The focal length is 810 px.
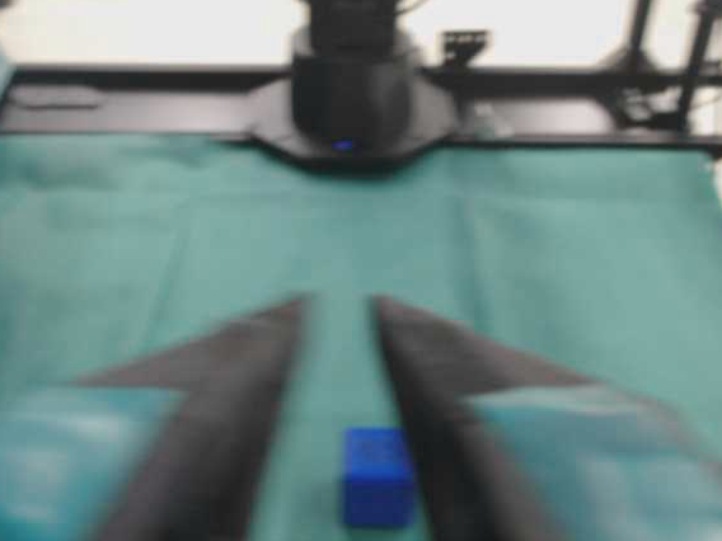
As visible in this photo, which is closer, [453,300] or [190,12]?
[453,300]

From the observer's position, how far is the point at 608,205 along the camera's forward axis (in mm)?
705

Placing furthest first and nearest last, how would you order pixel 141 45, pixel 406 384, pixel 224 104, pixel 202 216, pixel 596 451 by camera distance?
pixel 141 45, pixel 224 104, pixel 202 216, pixel 406 384, pixel 596 451

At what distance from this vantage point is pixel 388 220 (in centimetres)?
67.8

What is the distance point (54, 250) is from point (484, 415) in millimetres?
601

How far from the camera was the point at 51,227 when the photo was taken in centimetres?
66.0

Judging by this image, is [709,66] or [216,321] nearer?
[216,321]

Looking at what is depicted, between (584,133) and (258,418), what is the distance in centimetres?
74.3

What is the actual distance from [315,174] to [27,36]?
2178 mm

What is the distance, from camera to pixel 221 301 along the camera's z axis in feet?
1.949

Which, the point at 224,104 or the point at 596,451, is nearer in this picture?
the point at 596,451

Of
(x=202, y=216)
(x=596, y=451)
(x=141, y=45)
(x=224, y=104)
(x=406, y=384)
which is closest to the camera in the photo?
(x=596, y=451)

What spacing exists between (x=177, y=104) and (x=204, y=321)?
368 millimetres

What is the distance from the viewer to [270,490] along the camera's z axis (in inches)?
3.48

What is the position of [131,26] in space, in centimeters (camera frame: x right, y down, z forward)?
(-75.2, -80.2, 263.1)

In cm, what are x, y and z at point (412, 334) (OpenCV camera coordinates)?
(0.8, 1.0, 12.9)

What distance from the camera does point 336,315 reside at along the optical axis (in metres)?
0.151

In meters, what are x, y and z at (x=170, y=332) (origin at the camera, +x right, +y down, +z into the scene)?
(-0.133, 0.043, 0.564)

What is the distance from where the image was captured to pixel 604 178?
735mm

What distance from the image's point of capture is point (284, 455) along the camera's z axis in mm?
89

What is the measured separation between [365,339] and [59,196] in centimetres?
62.2

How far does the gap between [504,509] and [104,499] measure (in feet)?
0.138

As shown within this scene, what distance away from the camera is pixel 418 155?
2.484 feet
